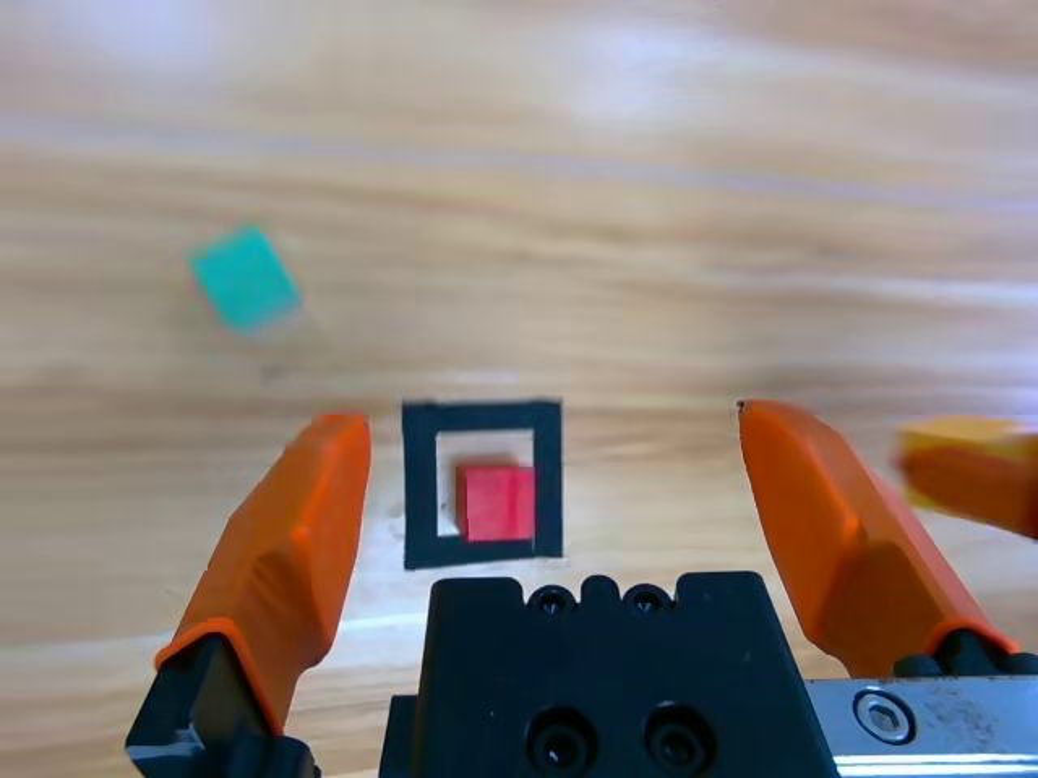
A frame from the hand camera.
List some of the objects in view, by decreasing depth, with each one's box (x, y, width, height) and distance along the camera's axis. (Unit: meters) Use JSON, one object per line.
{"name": "black square frame", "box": [402, 400, 161, 169], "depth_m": 0.395}
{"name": "red cube", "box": [457, 465, 78, 78], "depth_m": 0.367}
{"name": "teal cube", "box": [191, 227, 111, 105], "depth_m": 0.336}

